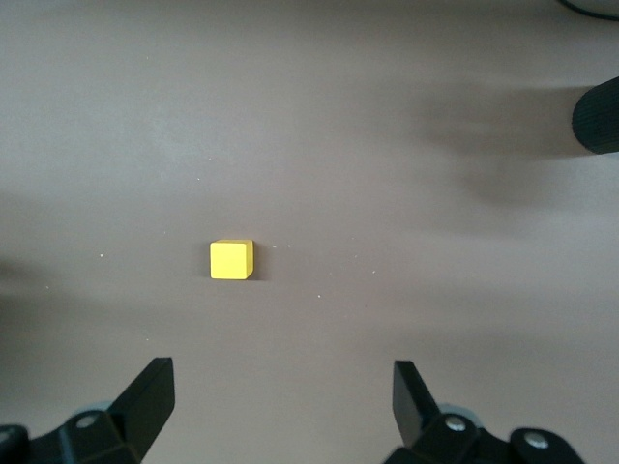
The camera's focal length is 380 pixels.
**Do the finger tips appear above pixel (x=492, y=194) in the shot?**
no

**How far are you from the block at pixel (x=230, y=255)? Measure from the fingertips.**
about 362 millimeters

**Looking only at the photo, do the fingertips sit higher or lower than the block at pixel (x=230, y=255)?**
lower

